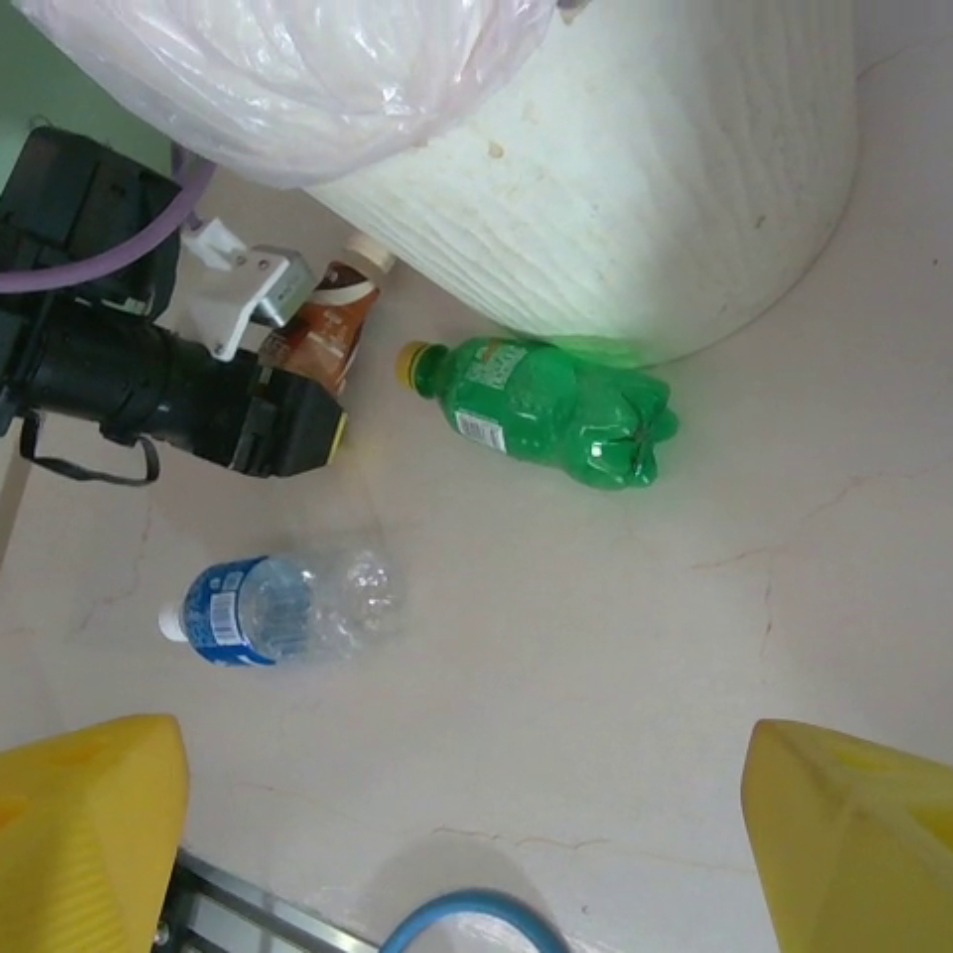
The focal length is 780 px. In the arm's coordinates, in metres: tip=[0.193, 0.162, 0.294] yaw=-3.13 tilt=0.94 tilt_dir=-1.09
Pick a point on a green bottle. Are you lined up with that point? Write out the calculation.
Green bottle: at (541, 406)
Going straight down, the gripper lands at: (817, 753)
Gap right in the image: about -0.093 m
Gap up in the image: about 0.155 m
Image right, in the arm's axes = (cos(yaw), sin(yaw)) = (cos(-3.13), sin(-3.13)) = (-1.000, -0.012)
Image up, in the arm's axes = (-sin(yaw), cos(yaw)) = (0.012, -1.000)
Move = gap right * image right + gap up * image up = -0.093 * (-1.000, -0.012) + 0.155 * (0.012, -1.000) = (0.095, -0.154) m
New position = tip + move = (0.193, 0.162) + (0.095, -0.154) = (0.288, 0.008) m
Length of the move = sqrt(0.095^2 + (-0.154)^2) = 0.181 m
Lined up (within 0.02 m)? 0.181 >= 0.02, so no
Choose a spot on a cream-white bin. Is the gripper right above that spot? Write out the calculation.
Cream-white bin: at (646, 189)
Going straight down, the gripper lands at: (817, 753)
Gap right in the image: about -0.011 m
Gap up in the image: about 0.186 m
Image right, in the arm's axes = (cos(yaw), sin(yaw)) = (cos(-3.13), sin(-3.13)) = (-1.000, -0.012)
Image up, in the arm's axes = (-sin(yaw), cos(yaw)) = (0.012, -1.000)
Move = gap right * image right + gap up * image up = -0.011 * (-1.000, -0.012) + 0.186 * (0.012, -1.000) = (0.013, -0.186) m
New position = tip + move = (0.193, 0.162) + (0.013, -0.186) = (0.206, -0.024) m
Length of the move = sqrt(0.013^2 + (-0.186)^2) = 0.186 m
Lined up (within 0.02 m)? 0.186 >= 0.02, so no
